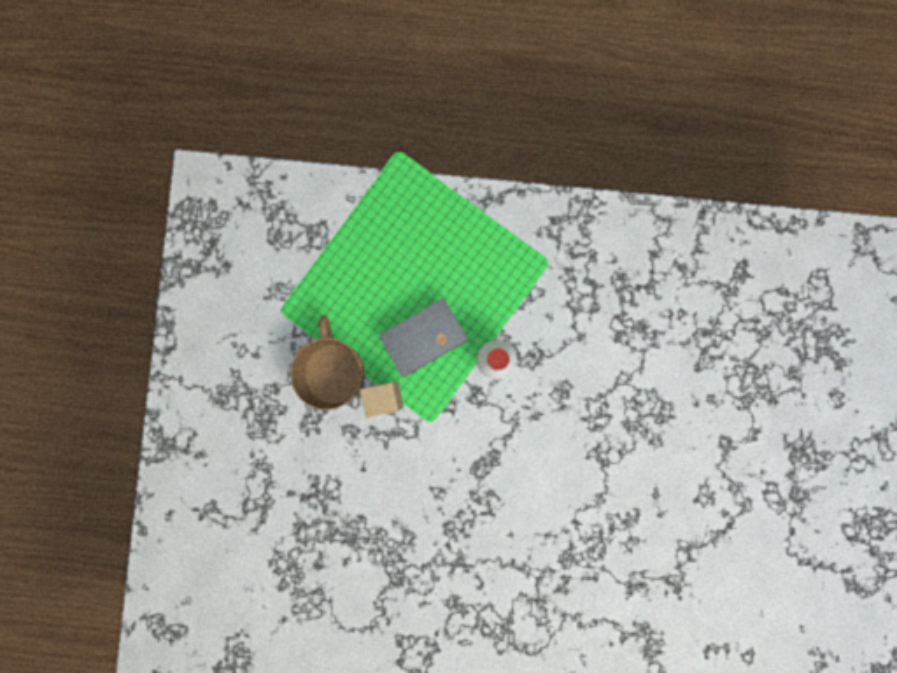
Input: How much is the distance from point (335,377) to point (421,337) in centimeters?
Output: 14.7
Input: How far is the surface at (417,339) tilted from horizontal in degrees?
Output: 0
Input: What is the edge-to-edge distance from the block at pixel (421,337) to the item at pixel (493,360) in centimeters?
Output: 2.2
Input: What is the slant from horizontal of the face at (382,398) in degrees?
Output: 0
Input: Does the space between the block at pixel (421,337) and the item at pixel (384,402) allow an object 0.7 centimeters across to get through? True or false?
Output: True
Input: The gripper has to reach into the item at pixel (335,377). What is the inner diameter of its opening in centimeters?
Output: 9.6
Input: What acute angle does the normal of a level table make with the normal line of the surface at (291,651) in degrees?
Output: 0
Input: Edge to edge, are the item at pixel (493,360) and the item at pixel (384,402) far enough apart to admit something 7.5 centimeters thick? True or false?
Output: True
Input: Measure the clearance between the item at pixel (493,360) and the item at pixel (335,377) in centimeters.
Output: 15.9
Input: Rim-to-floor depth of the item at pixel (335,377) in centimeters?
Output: 7.7
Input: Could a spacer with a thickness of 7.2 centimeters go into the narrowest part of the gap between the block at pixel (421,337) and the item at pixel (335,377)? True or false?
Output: False
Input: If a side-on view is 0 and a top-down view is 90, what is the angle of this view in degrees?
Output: 88
